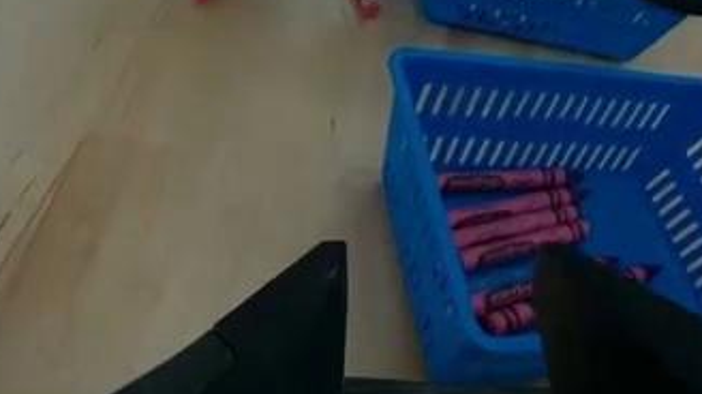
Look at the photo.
The left-right offset of the magenta crayon at x=495, y=253 with respect to the end effector is 3 cm right.
The horizontal offset in the image from the tool tip to the slotted blue plastic tray at x=690, y=206 is 12 cm right.
Along where the gripper points, the separation between its tips and the magenta crayon at x=495, y=253 is 14 cm.
From the lens, the slotted blue plastic tray at x=690, y=206 is about 30 cm away.
